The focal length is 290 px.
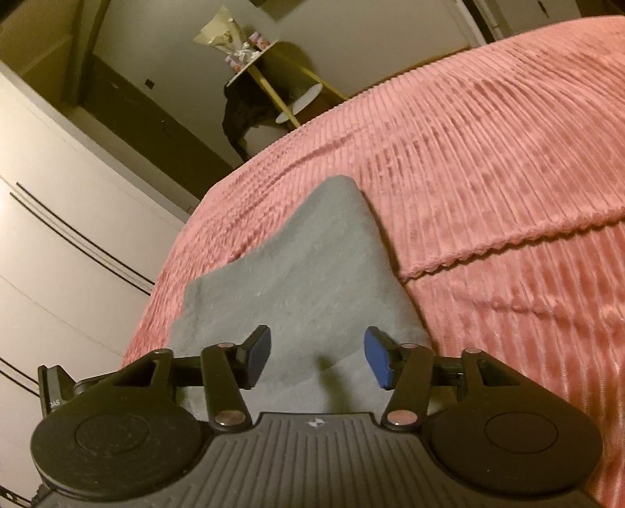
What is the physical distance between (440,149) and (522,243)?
0.478 feet

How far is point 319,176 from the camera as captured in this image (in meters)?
0.422

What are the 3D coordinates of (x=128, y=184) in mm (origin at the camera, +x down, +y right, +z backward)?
(-471, -1075, -1402)

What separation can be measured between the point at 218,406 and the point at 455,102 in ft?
1.254

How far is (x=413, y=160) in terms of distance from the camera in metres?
0.292

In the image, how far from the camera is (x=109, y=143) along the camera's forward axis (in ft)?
8.135

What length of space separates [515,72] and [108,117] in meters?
3.579

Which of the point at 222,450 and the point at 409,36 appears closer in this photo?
the point at 222,450

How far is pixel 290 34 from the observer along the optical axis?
146.8cm

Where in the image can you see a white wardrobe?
(58,219)

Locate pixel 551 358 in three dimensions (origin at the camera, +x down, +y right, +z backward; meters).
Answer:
(0.053, 0.135, -0.122)

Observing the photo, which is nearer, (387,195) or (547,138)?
(547,138)

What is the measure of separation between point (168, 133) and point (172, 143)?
12.1cm

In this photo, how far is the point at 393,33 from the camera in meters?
1.293

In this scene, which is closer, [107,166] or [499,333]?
[499,333]

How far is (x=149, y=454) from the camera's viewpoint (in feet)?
0.135

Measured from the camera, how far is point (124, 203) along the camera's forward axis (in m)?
1.374

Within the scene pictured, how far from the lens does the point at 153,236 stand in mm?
1489
